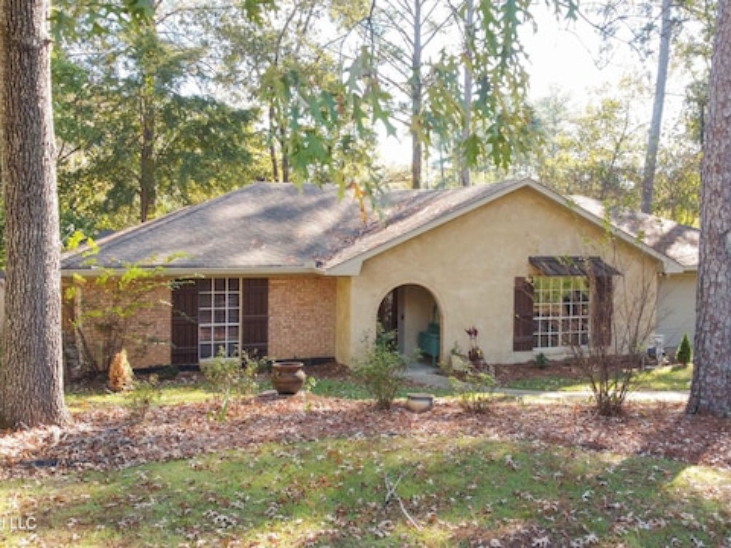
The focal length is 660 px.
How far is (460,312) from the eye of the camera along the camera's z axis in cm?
1535

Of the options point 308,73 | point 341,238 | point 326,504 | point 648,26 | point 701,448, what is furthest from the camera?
point 341,238

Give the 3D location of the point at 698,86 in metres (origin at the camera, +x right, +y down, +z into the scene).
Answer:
(13.01, -7.36, 24.96)

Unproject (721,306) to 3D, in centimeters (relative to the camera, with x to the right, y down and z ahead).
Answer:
(532, 49, 953)

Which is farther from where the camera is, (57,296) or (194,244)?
(194,244)

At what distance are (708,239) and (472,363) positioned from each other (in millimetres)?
6499

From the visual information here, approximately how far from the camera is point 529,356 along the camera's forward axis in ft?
52.8

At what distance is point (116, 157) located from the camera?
23.8 m

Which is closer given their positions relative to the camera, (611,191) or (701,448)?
(701,448)

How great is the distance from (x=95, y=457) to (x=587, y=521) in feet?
17.3

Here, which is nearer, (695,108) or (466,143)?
(466,143)

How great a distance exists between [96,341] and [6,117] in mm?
6655

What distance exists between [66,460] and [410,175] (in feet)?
96.9

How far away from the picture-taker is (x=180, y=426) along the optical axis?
8.81 metres

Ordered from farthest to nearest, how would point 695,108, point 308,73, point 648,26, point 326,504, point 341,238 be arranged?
point 695,108 → point 341,238 → point 648,26 → point 326,504 → point 308,73

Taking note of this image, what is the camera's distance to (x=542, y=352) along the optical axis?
16.3m

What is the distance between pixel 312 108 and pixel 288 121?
0.97ft

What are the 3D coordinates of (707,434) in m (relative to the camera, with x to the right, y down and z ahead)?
(4.75, 2.24, 8.87)

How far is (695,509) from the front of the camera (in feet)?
21.3

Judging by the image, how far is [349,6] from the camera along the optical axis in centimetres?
1564

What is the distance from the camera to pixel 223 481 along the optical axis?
6.74m

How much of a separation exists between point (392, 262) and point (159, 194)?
14.3 metres

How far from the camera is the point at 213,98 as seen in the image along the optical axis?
2502 centimetres
